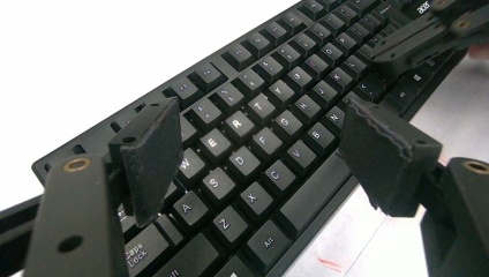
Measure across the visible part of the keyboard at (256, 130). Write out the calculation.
Physical size ≈ 13.0 cm
Edge pixels: (211, 55), (318, 230)
Size in pixels = √((318 - 211)² + (230 - 55)²) = 205 px
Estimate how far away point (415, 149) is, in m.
0.071
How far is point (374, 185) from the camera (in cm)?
8.8
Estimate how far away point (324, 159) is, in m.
0.151
